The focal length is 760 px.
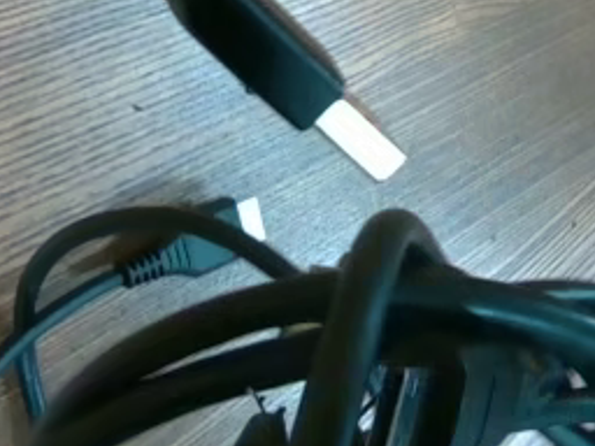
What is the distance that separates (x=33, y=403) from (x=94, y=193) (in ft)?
0.20

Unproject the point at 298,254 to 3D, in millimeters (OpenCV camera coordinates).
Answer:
(0, 11, 284)

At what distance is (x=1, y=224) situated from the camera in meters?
0.21

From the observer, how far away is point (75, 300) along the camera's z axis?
0.715 feet

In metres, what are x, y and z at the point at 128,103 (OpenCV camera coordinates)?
(-0.051, -0.036, 0.227)

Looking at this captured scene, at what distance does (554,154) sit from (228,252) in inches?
9.03

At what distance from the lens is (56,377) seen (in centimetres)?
22.3

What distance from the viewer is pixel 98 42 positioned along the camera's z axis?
21.8 centimetres

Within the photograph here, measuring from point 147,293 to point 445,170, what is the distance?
15.8cm

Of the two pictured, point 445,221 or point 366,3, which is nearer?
point 366,3

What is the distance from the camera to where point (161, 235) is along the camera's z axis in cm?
23.4

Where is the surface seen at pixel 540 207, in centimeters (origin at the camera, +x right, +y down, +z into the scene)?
(13.0, -0.8, 40.2)

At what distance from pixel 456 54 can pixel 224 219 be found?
146mm

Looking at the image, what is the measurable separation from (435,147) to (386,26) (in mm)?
61

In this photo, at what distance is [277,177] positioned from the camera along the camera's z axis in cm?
27.2

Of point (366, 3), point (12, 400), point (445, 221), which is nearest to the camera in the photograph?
point (12, 400)

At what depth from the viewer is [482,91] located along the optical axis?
35.3 cm

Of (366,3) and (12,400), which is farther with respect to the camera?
(366,3)

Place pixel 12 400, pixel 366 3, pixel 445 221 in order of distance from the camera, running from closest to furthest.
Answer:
pixel 12 400
pixel 366 3
pixel 445 221

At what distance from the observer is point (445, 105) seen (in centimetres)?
33.4

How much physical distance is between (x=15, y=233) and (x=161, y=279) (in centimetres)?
5.1

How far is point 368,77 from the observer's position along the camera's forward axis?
29.8 cm
